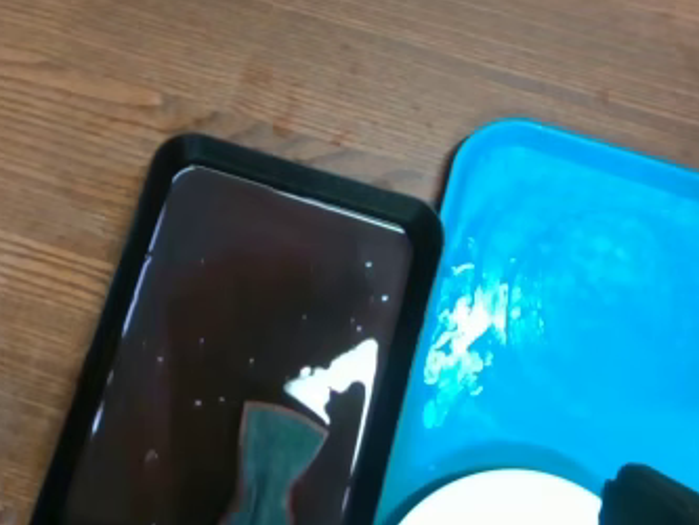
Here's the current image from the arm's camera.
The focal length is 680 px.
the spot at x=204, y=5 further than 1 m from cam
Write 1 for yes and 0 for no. 0
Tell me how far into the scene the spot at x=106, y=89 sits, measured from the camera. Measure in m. 0.449 m, roughly.
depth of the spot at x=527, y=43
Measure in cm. Estimated at 50.8 cm.
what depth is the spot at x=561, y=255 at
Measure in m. 0.480 m from the camera.
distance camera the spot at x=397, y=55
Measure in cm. The camera is 48.9 cm from the spot at x=397, y=55.
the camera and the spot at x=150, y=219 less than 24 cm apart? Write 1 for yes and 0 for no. 0
